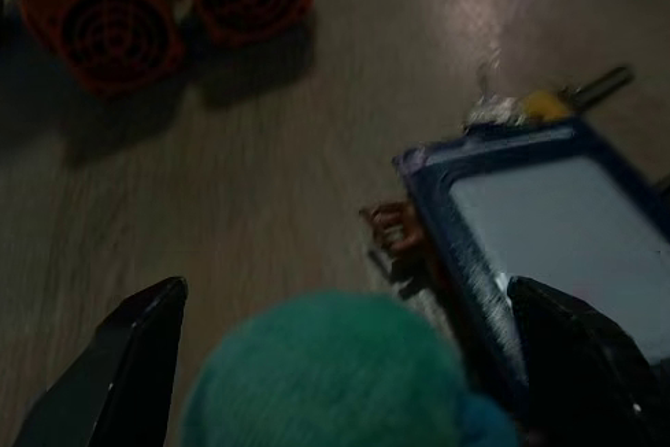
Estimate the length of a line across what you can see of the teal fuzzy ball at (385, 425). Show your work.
Actual size ~ 6.4 cm
Edge pixels: (182, 425), (513, 425)
Size in the image = 513 - 182 = 331 px
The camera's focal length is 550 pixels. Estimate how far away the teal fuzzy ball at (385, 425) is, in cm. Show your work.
Depth = focal length * actual size / size in the image = 550 * 6.4 / 331 = 10.6 cm
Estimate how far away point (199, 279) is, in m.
0.211
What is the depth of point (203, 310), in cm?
20.1
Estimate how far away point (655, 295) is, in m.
0.136
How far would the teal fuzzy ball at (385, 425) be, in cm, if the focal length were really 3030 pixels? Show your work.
Depth = focal length * actual size / size in the image = 3030 * 6.4 / 331 = 58.6 cm
